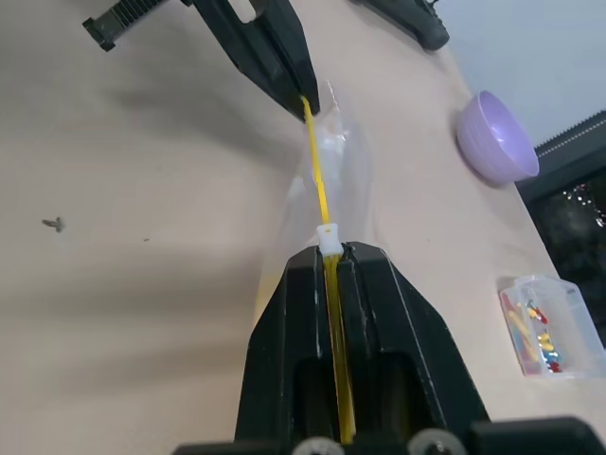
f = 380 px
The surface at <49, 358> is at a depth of 14.3 cm.
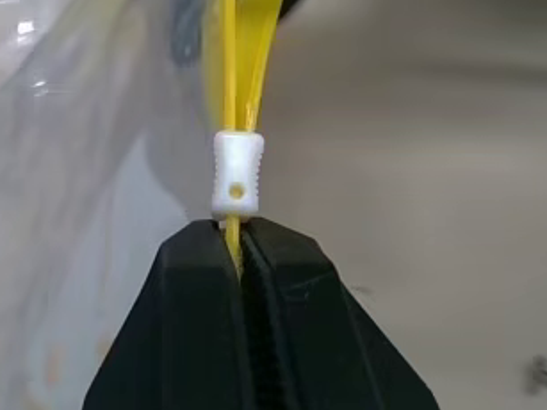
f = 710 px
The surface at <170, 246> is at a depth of 8.5 cm.
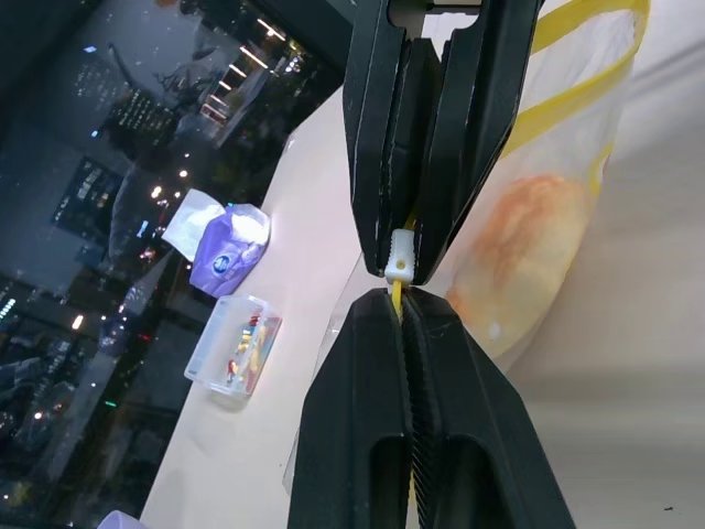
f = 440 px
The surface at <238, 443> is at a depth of 39.9 cm.
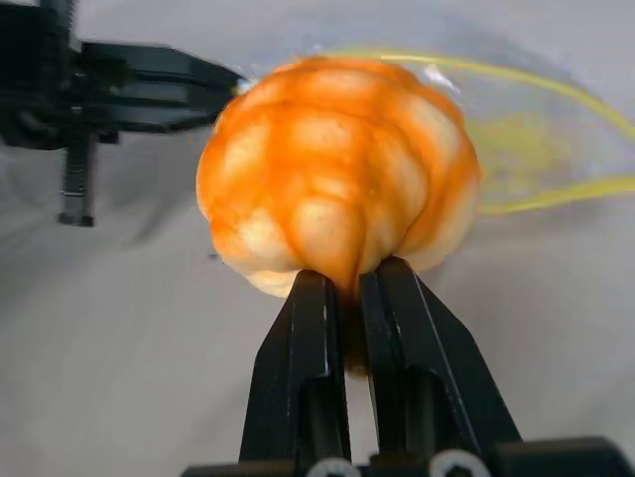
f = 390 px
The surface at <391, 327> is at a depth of 6.8 cm.
